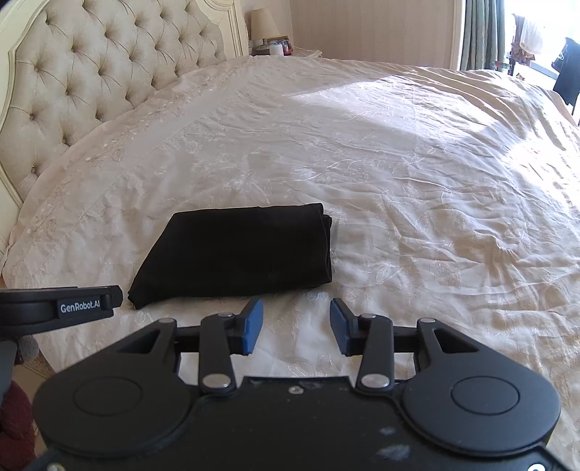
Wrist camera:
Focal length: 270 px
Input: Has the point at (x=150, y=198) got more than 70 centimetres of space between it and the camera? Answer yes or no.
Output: no
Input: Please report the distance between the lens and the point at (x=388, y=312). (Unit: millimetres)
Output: 349
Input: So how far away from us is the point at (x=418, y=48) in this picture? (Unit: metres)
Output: 1.575
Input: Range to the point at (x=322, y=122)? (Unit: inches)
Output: 28.8
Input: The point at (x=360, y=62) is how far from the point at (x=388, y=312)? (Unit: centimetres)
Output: 136.5
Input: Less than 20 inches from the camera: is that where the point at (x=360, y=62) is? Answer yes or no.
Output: no
